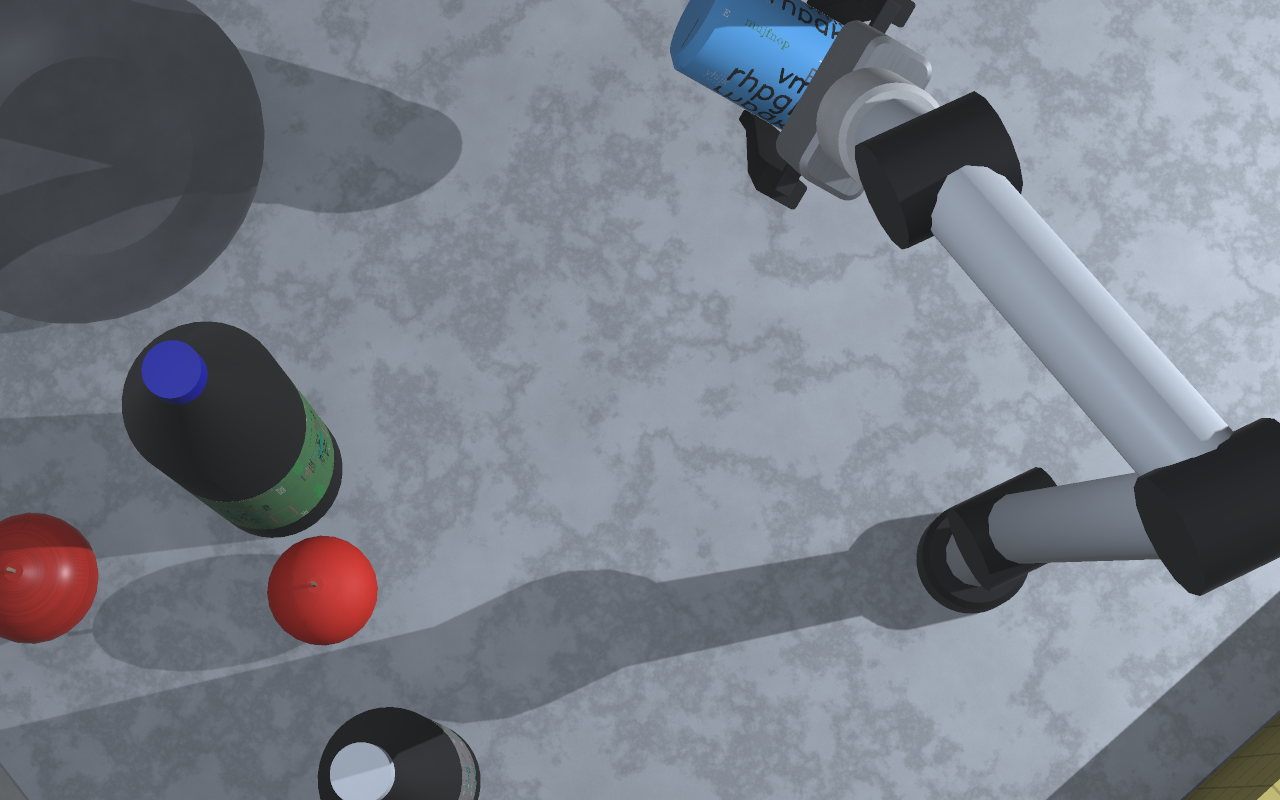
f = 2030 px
From the viewpoint, the spot at pixel column 29, row 5 is farther than the bottle at column 397, row 760 by approximately 1.1 feet.
Seen from the camera, the spot at pixel column 814, row 619 lies at a depth of 4.3 feet.
By my estimate, the spot at pixel column 368, row 571 is 4.2 feet from the camera.
